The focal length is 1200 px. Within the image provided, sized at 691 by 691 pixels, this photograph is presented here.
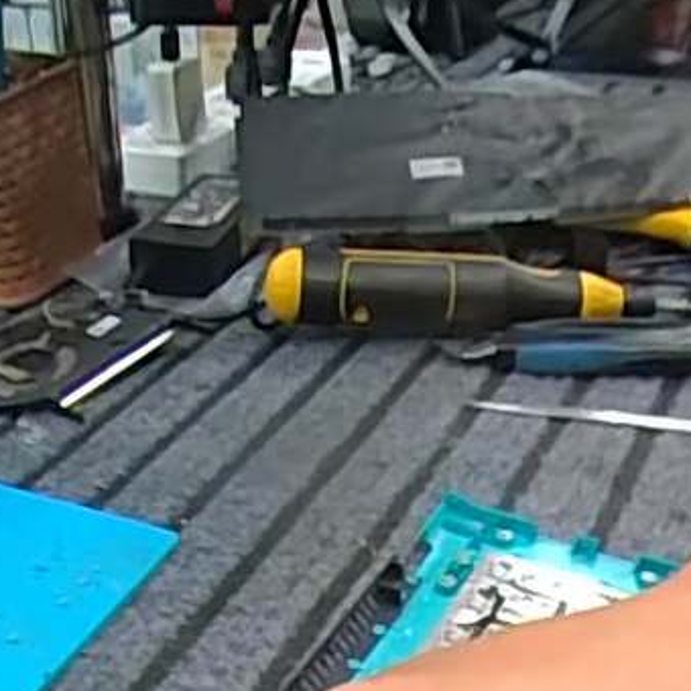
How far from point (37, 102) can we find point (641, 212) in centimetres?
31.6

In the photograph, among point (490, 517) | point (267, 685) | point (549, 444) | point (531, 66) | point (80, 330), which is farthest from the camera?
point (531, 66)

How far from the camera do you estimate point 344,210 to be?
648 mm

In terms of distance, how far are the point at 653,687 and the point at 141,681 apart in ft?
0.627

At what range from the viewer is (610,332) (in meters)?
0.552

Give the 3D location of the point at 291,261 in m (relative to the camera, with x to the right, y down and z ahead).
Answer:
(-0.026, -0.039, 0.565)

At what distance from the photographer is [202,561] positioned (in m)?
0.419

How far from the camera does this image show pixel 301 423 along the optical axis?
1.657 feet

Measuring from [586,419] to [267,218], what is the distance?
8.45 inches

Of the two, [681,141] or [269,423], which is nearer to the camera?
[269,423]

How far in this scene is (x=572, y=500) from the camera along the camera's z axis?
453 mm

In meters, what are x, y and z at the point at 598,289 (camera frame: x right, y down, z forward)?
(0.116, -0.025, 0.571)

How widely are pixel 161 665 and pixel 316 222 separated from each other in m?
0.323

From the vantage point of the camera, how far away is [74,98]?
623 millimetres

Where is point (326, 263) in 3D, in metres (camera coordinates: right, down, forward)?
(-0.009, -0.038, 0.568)

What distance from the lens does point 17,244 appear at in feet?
1.984

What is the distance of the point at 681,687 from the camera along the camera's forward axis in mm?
219

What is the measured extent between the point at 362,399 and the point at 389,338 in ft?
0.183

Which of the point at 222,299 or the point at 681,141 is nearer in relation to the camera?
the point at 222,299

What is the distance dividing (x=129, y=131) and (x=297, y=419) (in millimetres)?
320

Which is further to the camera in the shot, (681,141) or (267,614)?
(681,141)

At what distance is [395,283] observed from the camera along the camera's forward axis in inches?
22.34

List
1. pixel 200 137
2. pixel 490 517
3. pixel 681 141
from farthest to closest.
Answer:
pixel 200 137 > pixel 681 141 > pixel 490 517
